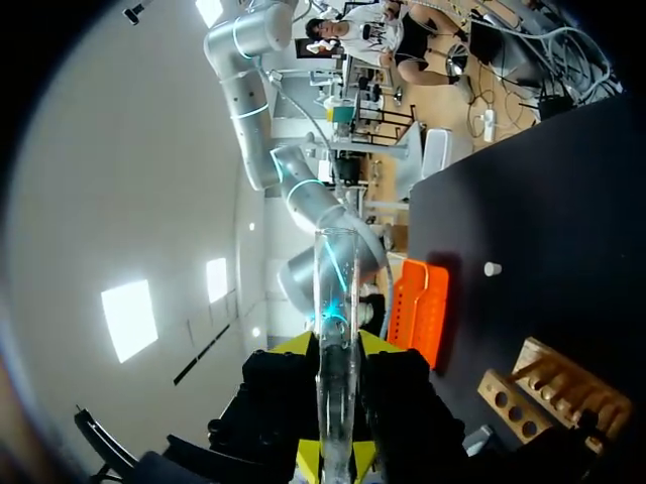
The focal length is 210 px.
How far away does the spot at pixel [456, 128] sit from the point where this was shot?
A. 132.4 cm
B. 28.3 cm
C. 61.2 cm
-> A.
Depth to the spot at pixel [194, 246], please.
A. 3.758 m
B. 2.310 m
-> B.
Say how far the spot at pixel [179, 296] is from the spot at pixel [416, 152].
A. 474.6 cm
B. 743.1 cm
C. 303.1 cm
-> C.
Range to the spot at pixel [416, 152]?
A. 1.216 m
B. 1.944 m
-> B.
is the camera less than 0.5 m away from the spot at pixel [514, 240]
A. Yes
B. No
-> A.
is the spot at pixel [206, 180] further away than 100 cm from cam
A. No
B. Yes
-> B.
